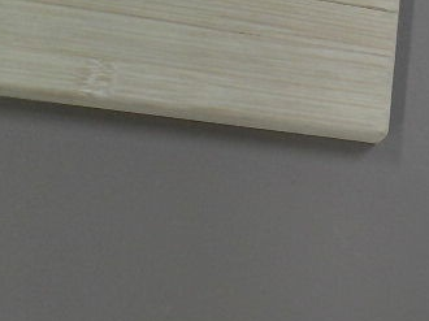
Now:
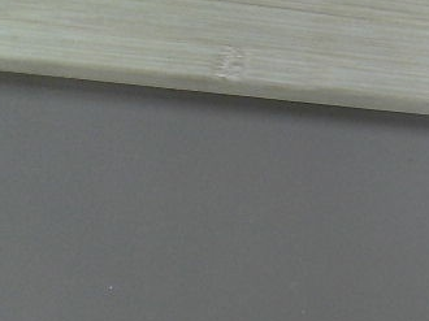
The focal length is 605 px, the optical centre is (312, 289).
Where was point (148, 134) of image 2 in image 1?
[11, 149]
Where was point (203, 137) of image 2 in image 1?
[71, 153]
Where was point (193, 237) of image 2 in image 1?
[60, 259]
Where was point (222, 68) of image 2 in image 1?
[88, 83]
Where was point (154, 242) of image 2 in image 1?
[18, 265]
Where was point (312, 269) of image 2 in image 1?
[188, 294]
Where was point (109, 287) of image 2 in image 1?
out of view
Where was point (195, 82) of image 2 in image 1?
[59, 97]
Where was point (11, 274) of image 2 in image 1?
out of view
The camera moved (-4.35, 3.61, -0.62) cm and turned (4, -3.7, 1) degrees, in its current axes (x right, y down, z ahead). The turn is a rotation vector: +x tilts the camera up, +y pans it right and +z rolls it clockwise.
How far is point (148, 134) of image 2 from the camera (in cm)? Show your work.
In image 1: (11, 149)
Lens distortion: small
With the camera's turn undone = (11, 149) rotated by (-4, 3.7, -1) degrees = (60, 201)
Disparity in x = 60 - 148 = -88 px
Pixels from centre = 60 - 312 = -252 px
Depth = (focal length * move right - pixels from centre * move ahead) / disparity = (605 * (-4.35) - (-252) * (-0.62)) / (-88) = (-2631.75 - 156.24) / (-88) = -2787.99 / (-88) = 31.7 cm
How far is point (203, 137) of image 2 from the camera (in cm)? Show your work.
In image 1: (71, 153)
Lens distortion: small
With the camera's turn undone = (71, 153) rotated by (-4, 3.7, -1) degrees = (116, 203)
Disparity in x = 116 - 203 = -87 px
Pixels from centre = 116 - 312 = -196 px
Depth = (focal length * move right - pixels from centre * move ahead) / disparity = (605 * (-4.35) - (-196) * (-0.62)) / (-87) = (-2631.75 - 121.52) / (-87) = -2753.27 / (-87) = 31.6 cm
